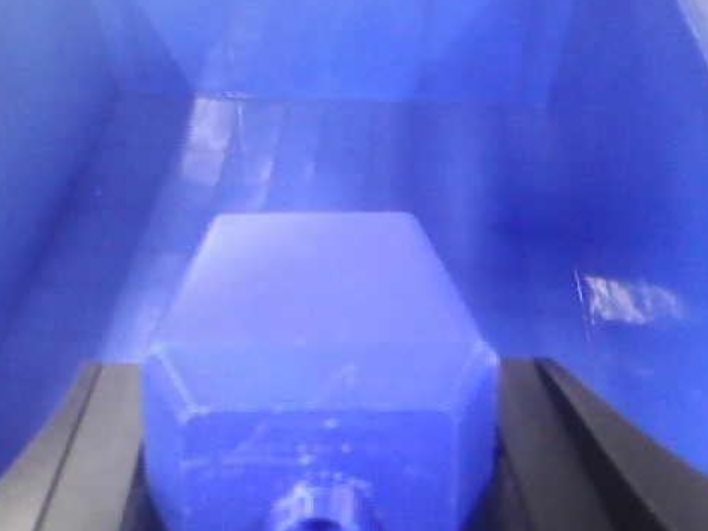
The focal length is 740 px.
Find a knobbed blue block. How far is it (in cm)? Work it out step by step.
Position in the image: (320, 372)
Edge pixels: (146, 403), (492, 403)
Size in the image = 492 − 146 = 346 px
True size ≈ 3.9 cm
Depth = focal length × true size ÷ size in the image = 740 × 3.9 ÷ 346 = 8.3 cm
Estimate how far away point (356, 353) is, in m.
0.08
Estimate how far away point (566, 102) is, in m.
0.47
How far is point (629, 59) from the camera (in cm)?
36.4
